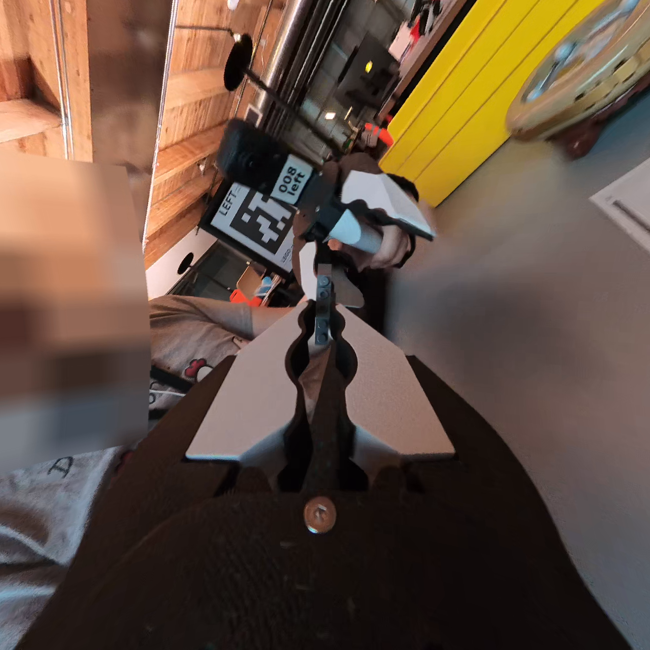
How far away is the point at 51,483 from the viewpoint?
270 millimetres

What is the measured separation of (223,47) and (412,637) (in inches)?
278.28

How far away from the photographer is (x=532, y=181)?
0.781 ft

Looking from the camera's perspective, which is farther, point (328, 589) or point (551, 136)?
point (551, 136)

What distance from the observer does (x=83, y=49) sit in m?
2.25

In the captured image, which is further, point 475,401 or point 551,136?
point 551,136

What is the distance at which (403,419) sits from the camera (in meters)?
0.07

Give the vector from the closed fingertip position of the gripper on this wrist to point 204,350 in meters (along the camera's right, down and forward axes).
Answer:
(-0.177, 0.052, 0.252)

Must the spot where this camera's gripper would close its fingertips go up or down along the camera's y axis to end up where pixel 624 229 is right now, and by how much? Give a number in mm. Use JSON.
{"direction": "up", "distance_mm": 39}

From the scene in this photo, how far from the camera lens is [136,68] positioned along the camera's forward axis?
2.33 m

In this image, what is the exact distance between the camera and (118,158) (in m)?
2.89

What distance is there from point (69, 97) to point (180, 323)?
142.52 inches

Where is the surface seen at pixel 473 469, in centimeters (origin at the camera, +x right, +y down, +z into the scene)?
(3.3, 3.2, 6.1)

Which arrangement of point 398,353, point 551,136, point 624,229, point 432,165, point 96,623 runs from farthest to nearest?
point 432,165 → point 551,136 → point 624,229 → point 398,353 → point 96,623

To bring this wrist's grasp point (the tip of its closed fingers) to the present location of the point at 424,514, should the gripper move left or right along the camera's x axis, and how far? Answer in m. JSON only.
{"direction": "right", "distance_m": 0.020}

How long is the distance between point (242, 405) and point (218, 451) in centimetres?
1.4

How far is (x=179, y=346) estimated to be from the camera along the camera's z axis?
1.307 feet

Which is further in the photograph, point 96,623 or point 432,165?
point 432,165

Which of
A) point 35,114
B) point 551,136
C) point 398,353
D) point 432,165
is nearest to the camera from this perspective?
point 398,353

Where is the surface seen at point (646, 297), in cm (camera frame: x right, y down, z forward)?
(14.8, -1.3, 12.6)

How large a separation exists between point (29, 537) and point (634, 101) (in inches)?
23.40

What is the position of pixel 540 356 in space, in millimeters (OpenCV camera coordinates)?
(120, 18, 153)

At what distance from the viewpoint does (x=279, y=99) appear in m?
2.31

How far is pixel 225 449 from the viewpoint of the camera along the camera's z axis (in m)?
0.07

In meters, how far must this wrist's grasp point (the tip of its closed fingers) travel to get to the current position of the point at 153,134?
3.59
